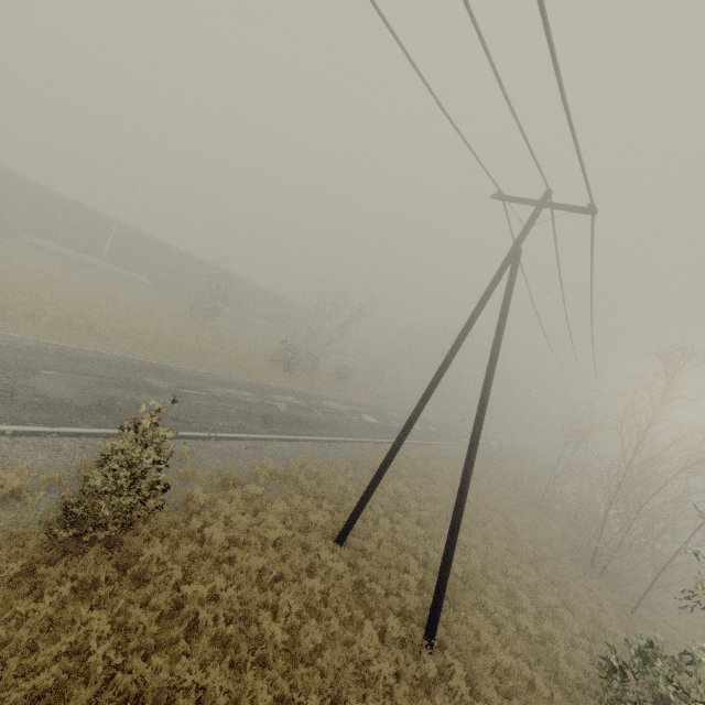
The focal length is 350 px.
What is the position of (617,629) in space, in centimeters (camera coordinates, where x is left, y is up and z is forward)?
(-1029, -1076, 1370)

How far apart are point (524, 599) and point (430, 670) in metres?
6.95

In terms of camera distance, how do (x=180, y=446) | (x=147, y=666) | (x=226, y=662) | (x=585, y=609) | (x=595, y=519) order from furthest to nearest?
1. (x=595, y=519)
2. (x=585, y=609)
3. (x=180, y=446)
4. (x=226, y=662)
5. (x=147, y=666)

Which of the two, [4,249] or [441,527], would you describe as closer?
[441,527]

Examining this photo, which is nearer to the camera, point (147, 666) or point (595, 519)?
point (147, 666)

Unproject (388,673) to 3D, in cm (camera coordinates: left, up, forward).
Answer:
(-77, -689, 756)

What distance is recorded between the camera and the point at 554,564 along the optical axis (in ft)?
59.1

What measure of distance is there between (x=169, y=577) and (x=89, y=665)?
79.4 inches

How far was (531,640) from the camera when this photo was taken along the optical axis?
11.3 m

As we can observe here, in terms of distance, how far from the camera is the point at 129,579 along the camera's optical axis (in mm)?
7324

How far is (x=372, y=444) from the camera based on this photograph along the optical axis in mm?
23156

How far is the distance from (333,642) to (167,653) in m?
3.64

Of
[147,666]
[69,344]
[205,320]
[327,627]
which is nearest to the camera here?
[147,666]

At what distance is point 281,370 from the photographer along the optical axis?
98.3ft

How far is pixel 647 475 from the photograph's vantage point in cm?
1881

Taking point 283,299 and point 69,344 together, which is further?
point 283,299

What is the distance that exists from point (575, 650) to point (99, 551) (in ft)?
48.8

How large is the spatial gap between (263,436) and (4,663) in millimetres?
11090

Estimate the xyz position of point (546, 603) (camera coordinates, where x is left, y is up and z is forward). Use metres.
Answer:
(-7.48, -9.64, 13.55)

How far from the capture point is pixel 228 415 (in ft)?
53.5
